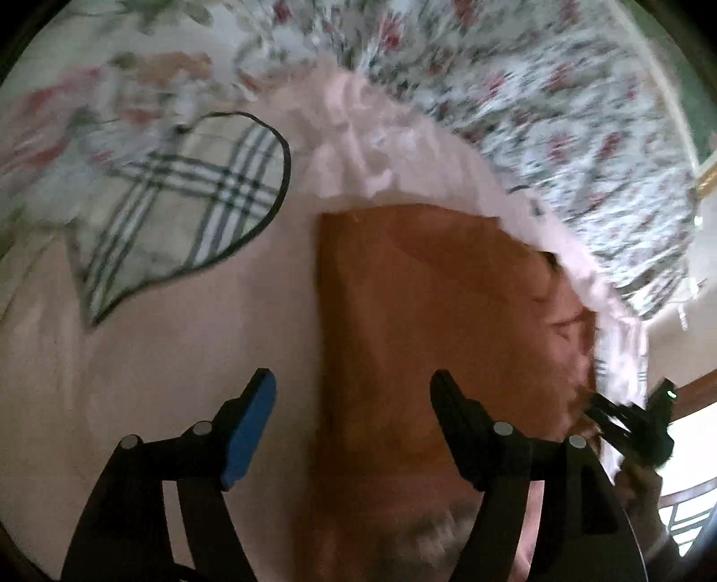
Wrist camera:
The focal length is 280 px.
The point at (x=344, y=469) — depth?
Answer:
13.7 centimeters
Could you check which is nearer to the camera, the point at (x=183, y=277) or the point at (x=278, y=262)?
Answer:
the point at (x=183, y=277)
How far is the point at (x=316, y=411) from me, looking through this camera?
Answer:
15.1 centimeters
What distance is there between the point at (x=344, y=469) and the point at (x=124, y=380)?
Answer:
13.4 centimeters
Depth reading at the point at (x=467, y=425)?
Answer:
7.5 centimeters
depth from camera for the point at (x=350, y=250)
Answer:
19.0 centimeters
